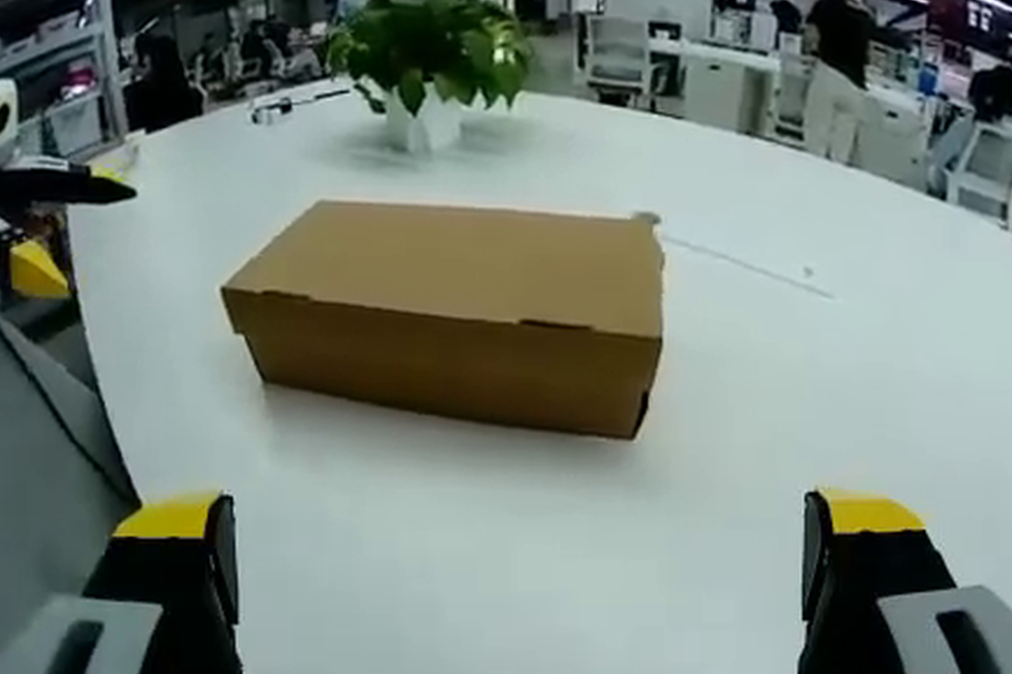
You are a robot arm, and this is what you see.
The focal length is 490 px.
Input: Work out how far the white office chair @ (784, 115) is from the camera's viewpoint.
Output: approximately 102.5 inches
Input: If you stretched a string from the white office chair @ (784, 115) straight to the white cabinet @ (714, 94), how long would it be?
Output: approximately 19.4 inches
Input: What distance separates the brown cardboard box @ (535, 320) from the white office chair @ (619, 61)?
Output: approximately 134.0 inches
